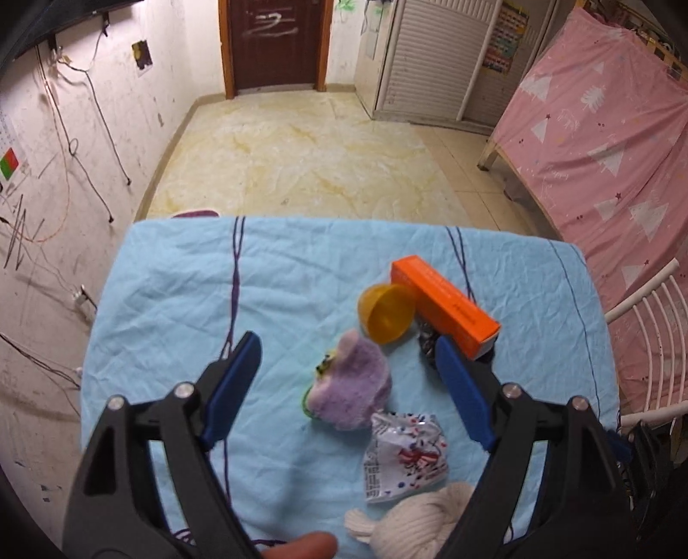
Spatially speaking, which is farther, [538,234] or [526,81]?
[538,234]

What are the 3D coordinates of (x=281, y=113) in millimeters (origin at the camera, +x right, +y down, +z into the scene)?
(-514, -1216, 1741)

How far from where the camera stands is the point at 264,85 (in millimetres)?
1887

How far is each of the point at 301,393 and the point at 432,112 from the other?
226.1 centimetres

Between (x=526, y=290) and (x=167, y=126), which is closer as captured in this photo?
(x=526, y=290)

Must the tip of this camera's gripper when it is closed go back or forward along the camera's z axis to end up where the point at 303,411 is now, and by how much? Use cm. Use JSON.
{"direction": "forward", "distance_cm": 2.8}

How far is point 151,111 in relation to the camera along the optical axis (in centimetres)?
103.5

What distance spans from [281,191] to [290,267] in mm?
1201

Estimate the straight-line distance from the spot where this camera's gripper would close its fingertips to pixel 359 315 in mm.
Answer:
47

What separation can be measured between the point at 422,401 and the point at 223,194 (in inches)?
54.89

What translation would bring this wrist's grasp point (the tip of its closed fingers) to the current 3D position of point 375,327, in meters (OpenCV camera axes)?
(0.018, 0.002, 0.041)

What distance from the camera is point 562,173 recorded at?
1.005 m

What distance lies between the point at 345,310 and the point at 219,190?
135.9 cm

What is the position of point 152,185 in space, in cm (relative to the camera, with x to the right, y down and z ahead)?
(-114.8, -50.7, 118.6)

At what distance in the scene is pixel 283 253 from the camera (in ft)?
0.717

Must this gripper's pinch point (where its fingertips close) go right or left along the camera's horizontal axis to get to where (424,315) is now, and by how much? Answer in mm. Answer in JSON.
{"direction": "right", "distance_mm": 55}

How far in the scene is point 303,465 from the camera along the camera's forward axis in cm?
13.9

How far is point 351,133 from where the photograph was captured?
1.661 metres

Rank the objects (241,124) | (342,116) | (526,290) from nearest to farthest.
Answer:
(526,290), (241,124), (342,116)

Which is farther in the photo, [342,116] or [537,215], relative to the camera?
[342,116]

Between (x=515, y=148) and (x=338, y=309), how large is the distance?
1.710m

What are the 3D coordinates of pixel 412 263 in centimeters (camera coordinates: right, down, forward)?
(4.9, -0.6, 19.8)

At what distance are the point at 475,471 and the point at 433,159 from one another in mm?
1813

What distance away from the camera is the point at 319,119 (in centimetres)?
172.8

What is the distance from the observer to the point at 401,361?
18.5 centimetres

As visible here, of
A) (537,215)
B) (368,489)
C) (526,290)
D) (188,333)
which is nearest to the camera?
(368,489)

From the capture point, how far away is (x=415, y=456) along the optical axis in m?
0.120
